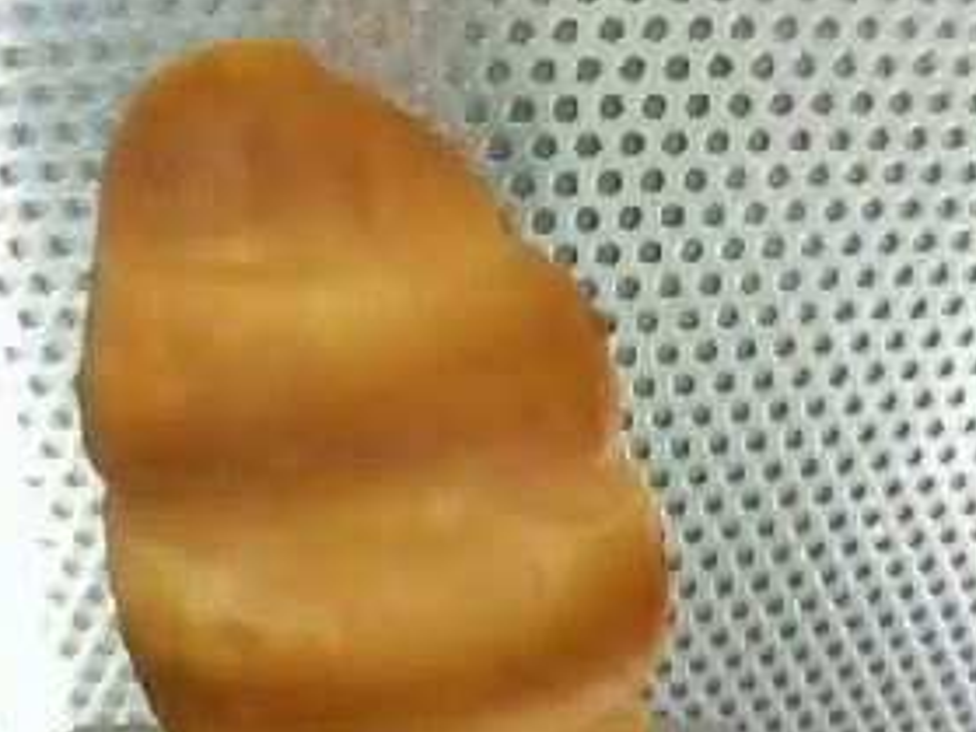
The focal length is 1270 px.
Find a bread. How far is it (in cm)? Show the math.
Location: (390, 569)
Edges: (121, 613), (637, 484)
Apparent span = √((637 − 121)² + (613 − 484)²) = 532 px
Physical span ≈ 4.1 cm
Distance = focal length × physical span / apparent span = 1270 × 4.1 / 532 = 9.8 cm
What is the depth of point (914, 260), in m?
0.24
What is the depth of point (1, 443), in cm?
23.9
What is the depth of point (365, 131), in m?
0.10
